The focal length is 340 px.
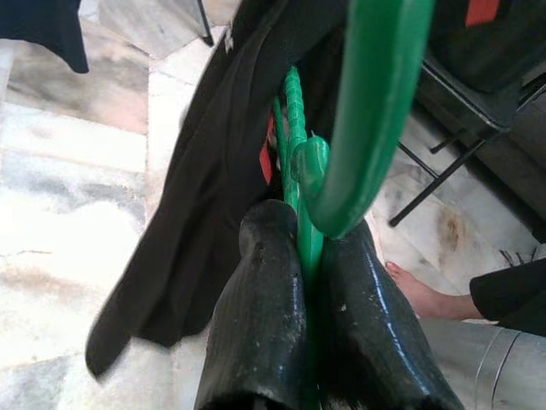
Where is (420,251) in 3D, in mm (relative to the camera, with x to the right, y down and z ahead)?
(442, 123, 1025)

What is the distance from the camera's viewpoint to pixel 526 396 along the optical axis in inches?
10.34

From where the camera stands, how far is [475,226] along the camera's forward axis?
117.7cm

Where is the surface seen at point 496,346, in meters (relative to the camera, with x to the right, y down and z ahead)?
(0.196, 0.119, 0.300)

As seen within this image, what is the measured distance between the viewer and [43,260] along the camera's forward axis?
65.9 centimetres

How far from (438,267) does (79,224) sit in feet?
3.181

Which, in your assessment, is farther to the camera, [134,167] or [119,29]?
[119,29]

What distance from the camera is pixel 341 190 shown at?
7.5 cm

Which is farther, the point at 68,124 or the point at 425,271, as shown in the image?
the point at 425,271

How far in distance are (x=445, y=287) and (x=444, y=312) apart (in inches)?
6.28

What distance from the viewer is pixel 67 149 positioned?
0.768m

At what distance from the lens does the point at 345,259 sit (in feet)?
0.219

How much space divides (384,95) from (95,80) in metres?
0.987

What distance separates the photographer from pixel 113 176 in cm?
78.3

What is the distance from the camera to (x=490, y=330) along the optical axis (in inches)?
12.59

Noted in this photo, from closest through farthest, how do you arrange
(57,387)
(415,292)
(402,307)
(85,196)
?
(402,307) < (57,387) < (85,196) < (415,292)

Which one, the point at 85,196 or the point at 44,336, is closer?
the point at 44,336

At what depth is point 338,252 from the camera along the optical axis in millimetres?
69

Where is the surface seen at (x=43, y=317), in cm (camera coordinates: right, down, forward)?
(-41.7, 19.3, 62.0)

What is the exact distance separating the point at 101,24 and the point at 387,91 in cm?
114.3

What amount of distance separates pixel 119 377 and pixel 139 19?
38.28 inches

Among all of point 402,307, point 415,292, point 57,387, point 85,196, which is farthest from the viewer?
point 415,292

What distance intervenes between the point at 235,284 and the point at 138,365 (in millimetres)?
698
